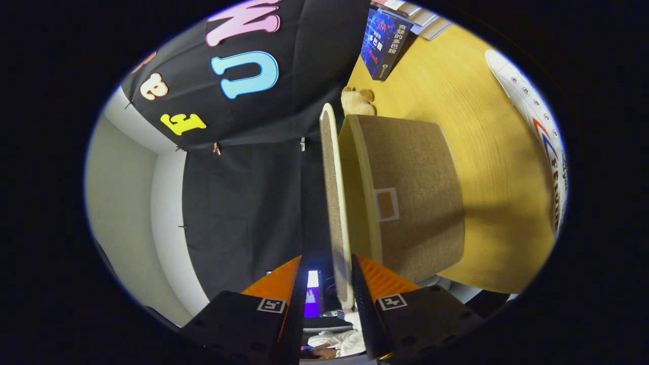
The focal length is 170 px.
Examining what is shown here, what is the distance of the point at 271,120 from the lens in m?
0.995

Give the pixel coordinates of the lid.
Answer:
(333, 203)

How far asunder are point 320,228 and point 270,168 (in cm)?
61.0

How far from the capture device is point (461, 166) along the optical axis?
20.7 centimetres

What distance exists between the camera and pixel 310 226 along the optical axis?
1.121 meters

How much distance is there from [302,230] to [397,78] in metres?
1.098

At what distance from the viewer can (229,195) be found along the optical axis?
110.2 cm

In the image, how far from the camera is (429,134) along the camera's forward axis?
22.1cm

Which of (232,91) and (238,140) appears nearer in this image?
(232,91)

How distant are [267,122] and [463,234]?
120.2cm

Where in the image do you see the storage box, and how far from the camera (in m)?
(410, 198), 0.191 m

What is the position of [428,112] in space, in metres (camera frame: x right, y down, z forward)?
(0.199, -0.175, 0.257)

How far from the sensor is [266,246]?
3.527ft

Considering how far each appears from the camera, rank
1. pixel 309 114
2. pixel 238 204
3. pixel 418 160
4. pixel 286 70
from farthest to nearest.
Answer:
pixel 238 204 → pixel 309 114 → pixel 286 70 → pixel 418 160

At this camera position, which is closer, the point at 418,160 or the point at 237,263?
the point at 418,160

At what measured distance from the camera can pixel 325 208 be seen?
1140mm

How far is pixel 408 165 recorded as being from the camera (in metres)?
0.199

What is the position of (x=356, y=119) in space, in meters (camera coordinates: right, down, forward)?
(0.036, -0.103, 0.197)

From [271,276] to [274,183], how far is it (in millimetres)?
1120
